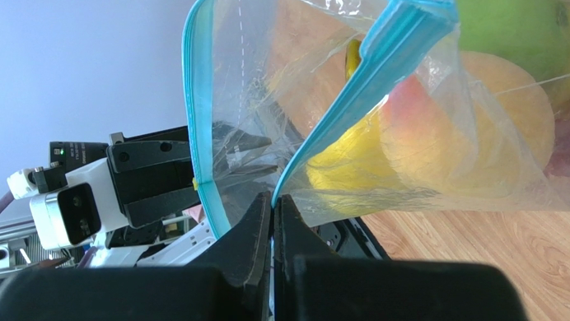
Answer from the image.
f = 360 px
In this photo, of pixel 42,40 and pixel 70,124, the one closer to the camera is pixel 42,40.
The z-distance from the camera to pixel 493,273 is 1.3 inches.
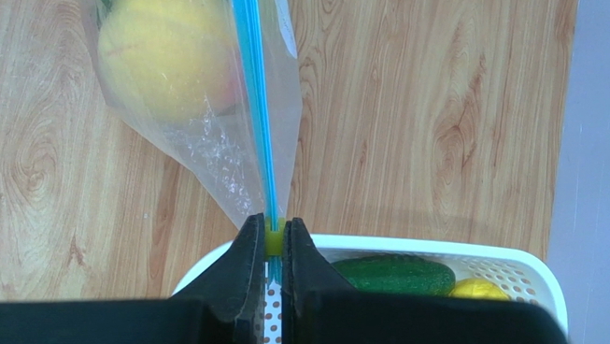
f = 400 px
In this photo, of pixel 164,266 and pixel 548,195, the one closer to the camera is pixel 164,266.
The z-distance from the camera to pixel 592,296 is 17.4 inches.
